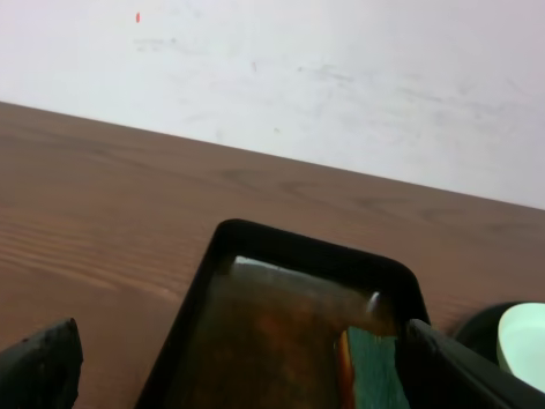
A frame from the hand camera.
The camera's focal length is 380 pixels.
Question: With the surface at 15,361 as zero, what's the depth of the surface at 289,305? Reply in plain English.
Answer: Approximately 0.268 metres.

Question: Is the surface at 415,242 more distant from the camera than 0.3 metres?
Answer: yes

Question: I'm wondering how far the surface at 195,129 is from the surface at 410,101. Reply in plain English.
Answer: ~0.330 metres

Question: What's the z-distance of the surface at 111,373 from the camera? Reply in plain English.
Answer: About 0.244 metres.

Question: Could you tell me how far apart the surface at 111,373 and the surface at 15,361 really are? Reply in plain English.
Answer: The distance is about 0.205 metres.

Question: 1 metre — is the surface at 410,101 closer than that to the camera?
Answer: yes

